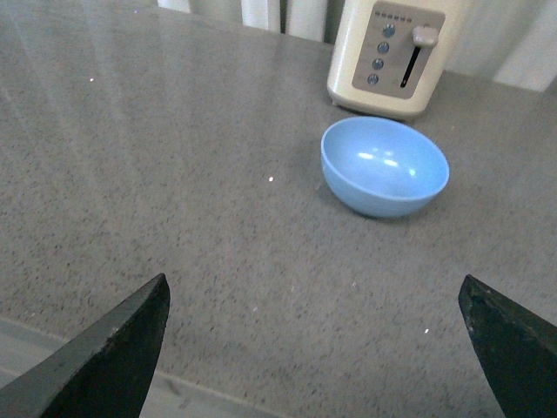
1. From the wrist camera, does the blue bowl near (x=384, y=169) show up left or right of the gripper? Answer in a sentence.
From the hand's current position, the blue bowl near (x=384, y=169) is to the right.
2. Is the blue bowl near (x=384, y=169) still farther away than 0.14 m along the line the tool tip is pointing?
Yes.
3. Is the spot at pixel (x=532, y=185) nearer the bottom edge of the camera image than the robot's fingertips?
No.
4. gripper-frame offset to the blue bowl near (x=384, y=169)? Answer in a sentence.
In the tool frame, the offset from the fingertips to the blue bowl near (x=384, y=169) is 0.116 m to the right, 0.089 m down and 0.301 m forward.
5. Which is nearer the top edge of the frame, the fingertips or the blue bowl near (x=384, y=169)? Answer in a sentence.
The blue bowl near (x=384, y=169) is nearer the top of the frame than the fingertips.
